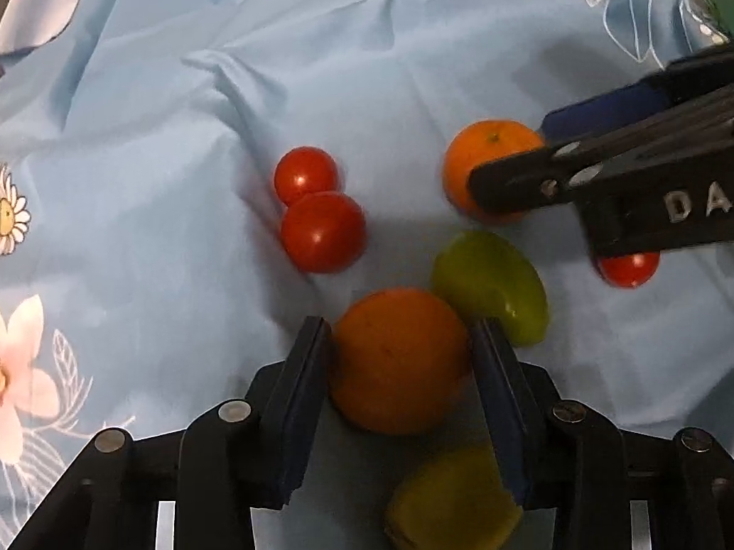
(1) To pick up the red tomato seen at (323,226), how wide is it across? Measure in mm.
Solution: The red tomato seen at (323,226): about 32 mm.
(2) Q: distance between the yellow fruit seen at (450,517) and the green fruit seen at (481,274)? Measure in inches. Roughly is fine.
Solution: I get 3 in.
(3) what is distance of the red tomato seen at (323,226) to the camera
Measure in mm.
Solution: Close to 155 mm.
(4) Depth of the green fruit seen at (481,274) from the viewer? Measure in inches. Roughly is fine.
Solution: I'd say 5 in.
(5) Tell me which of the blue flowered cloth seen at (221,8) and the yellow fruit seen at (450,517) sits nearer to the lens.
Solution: The yellow fruit, I think.
